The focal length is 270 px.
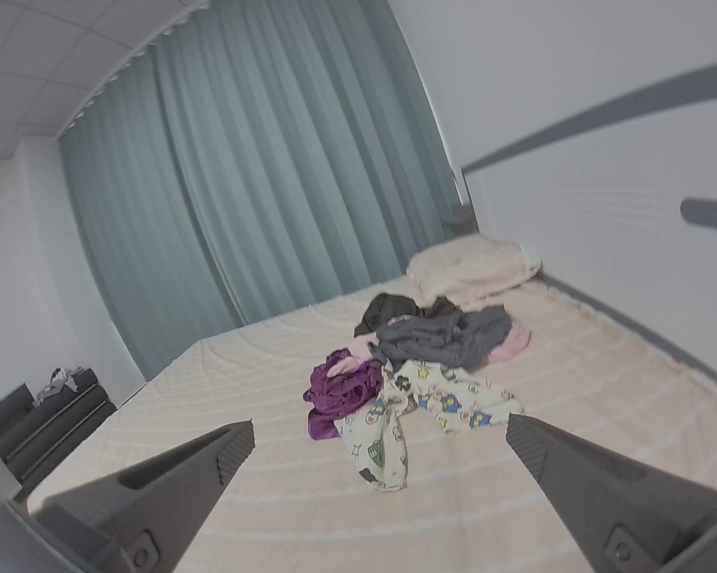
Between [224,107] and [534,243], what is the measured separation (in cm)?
203.1

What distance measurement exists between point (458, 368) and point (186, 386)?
1.120 m

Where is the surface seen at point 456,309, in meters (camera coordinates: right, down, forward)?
(0.284, 0.066, 0.755)

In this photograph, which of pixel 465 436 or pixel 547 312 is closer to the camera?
pixel 465 436

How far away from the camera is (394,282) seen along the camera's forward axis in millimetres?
1405

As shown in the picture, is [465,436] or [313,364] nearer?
[465,436]

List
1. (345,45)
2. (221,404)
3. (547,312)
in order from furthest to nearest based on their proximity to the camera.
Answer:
(345,45)
(221,404)
(547,312)

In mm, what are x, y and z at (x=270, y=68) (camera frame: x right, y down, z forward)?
(-606, -1451, 1475)

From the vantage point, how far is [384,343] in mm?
628

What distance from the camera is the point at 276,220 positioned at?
5.730ft

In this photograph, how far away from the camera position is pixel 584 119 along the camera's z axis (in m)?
0.373

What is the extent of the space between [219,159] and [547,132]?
6.265 feet

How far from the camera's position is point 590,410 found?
320 millimetres

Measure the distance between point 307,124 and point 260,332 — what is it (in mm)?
1295

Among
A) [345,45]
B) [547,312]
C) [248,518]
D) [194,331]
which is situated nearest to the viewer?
[248,518]

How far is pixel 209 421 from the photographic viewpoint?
711 millimetres

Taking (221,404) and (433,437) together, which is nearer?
(433,437)

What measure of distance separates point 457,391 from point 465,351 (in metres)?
0.108

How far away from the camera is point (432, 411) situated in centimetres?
47.1

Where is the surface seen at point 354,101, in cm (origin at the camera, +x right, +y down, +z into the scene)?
(-3.9, -117.0, 151.5)

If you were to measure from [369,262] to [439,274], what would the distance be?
885 millimetres

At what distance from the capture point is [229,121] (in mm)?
1593

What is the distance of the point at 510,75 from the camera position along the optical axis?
0.561 metres
